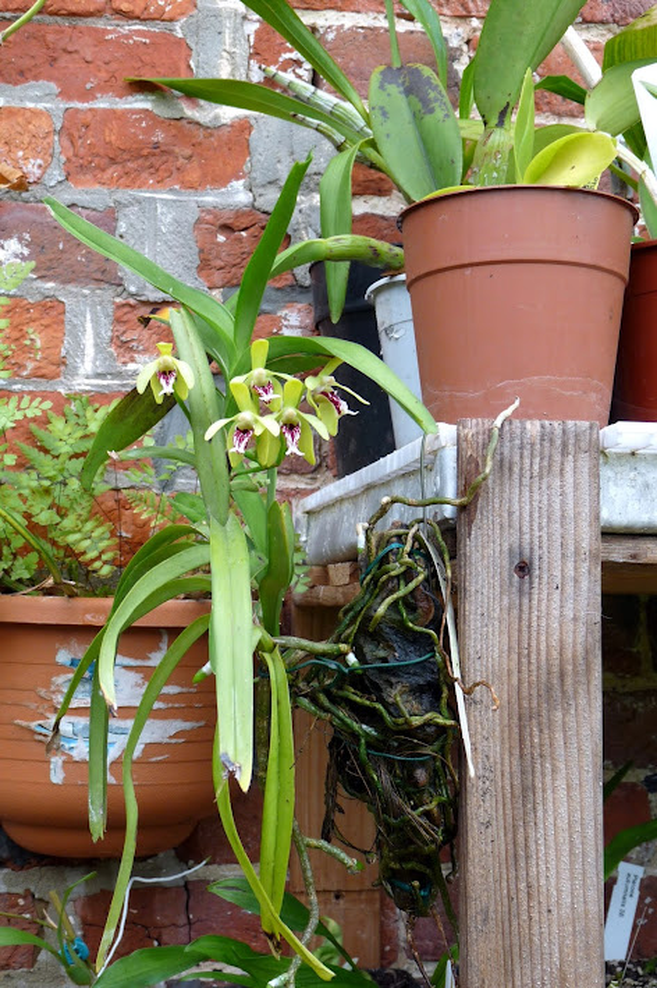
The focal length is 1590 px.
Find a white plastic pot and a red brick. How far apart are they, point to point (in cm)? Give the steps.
White plastic pot: at (397, 347), depth: about 150.6 cm
Red brick: at (151, 151), depth: about 172.9 cm
Difference across the image: about 34.8 cm
Depth difference = 172.9 - 150.6 = 22.3 cm
Straight-line distance = sqrt(difference across the image^2 + depth difference^2) = sqrt(34.8^2 + 22.3^2) = 41.3 cm
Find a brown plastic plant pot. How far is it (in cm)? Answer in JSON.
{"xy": [517, 300], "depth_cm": 124.5}
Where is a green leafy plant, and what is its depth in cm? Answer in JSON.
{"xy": [224, 546], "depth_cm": 122.8}
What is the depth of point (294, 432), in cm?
125.9
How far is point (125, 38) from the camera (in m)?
1.726
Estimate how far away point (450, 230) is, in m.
1.270
